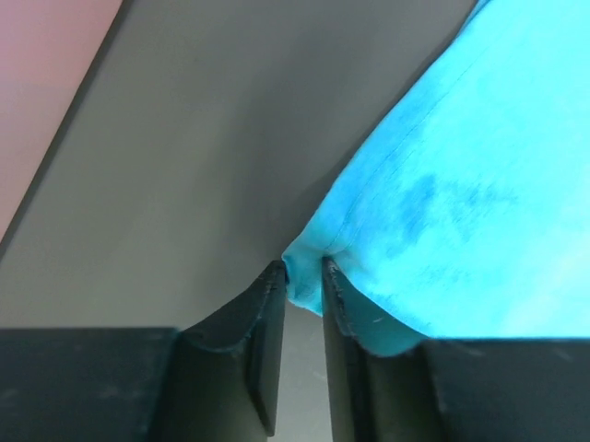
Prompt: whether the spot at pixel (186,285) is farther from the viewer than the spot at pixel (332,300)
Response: yes

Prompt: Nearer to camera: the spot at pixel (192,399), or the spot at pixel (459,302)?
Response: the spot at pixel (192,399)

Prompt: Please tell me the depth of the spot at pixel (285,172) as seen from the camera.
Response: 14.1 cm

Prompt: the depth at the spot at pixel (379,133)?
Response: 13.7 cm

